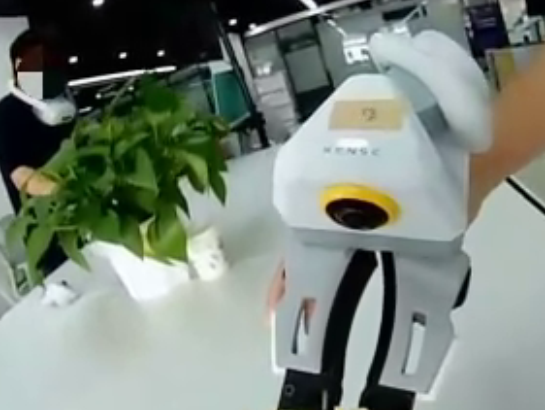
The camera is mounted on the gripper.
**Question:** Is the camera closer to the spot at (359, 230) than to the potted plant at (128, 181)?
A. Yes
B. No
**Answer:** A

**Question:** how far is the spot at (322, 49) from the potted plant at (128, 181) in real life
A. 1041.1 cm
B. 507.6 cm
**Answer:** B

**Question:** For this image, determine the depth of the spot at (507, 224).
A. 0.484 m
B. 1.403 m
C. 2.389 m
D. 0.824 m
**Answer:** A

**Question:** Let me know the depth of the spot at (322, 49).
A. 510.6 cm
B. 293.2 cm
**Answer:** A

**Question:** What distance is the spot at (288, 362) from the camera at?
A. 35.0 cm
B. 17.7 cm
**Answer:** B

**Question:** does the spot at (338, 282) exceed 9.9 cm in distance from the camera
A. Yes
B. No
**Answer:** A

